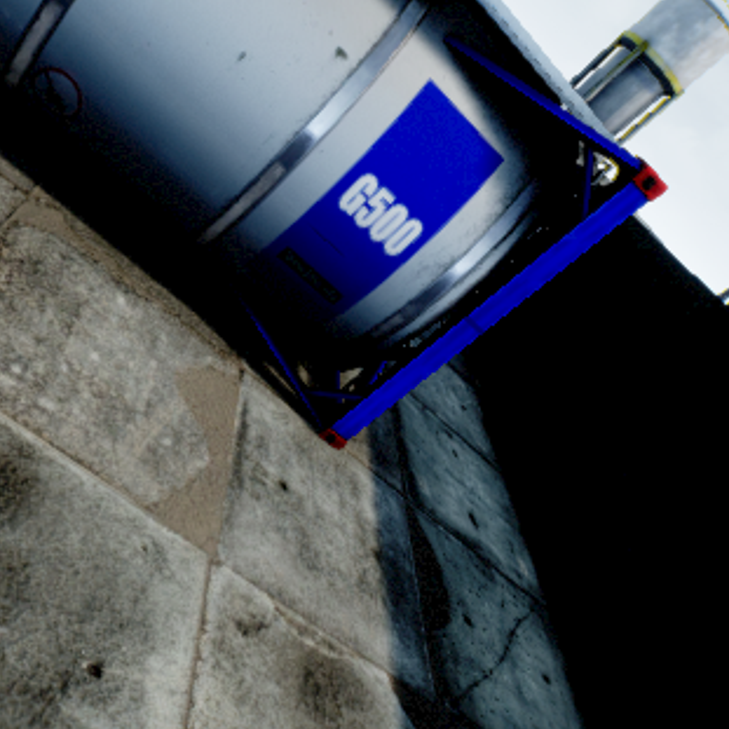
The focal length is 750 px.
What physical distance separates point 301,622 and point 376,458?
96.8 inches

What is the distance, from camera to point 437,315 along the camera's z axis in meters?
5.58

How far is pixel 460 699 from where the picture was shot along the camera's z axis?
201 inches

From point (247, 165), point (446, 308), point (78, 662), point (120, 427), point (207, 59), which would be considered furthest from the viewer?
point (446, 308)

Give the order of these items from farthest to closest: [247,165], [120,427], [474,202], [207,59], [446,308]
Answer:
[446,308], [474,202], [247,165], [207,59], [120,427]

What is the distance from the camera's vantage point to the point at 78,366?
4.20 m

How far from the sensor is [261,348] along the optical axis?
6.26 meters

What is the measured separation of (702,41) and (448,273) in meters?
38.6

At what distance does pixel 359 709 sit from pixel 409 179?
3.29m

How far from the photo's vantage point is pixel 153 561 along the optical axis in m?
3.67

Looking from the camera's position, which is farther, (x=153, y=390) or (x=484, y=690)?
(x=484, y=690)

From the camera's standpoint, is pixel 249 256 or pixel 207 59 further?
pixel 249 256

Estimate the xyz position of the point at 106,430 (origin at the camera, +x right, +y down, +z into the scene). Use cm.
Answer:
(-144, 37, 404)

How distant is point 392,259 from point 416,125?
2.95 ft

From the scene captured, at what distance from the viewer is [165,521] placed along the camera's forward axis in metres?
3.93

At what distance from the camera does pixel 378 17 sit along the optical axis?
4.69 metres

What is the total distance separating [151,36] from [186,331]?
6.59 feet

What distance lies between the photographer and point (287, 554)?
4.62 meters

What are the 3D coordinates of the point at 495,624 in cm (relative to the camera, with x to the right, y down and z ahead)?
(105, 215, 629)

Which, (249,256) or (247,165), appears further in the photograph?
(249,256)

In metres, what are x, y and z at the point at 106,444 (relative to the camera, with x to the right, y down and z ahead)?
(-1.41, 0.44, 3.96)

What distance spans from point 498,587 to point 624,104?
3774 centimetres

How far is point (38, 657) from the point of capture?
9.29 ft
